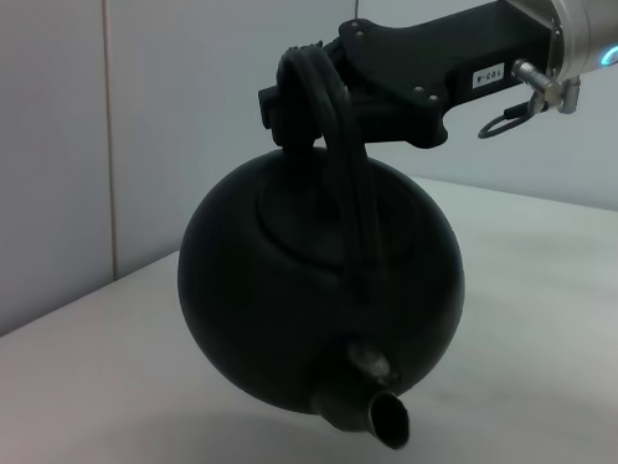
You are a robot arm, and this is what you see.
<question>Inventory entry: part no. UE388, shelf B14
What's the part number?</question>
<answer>UE388</answer>
<question>Can you tell how far the teapot near (322,299) is from the camera?</question>
<answer>Approximately 292 mm</answer>
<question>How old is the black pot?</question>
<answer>can't tell from the photo</answer>
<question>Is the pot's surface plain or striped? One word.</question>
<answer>plain</answer>
<question>Would you say the spot at (600,153) is behind the spot at (52,233), depth-wise, from the camera's view?</question>
<answer>Yes</answer>
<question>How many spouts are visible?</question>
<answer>one spout</answer>
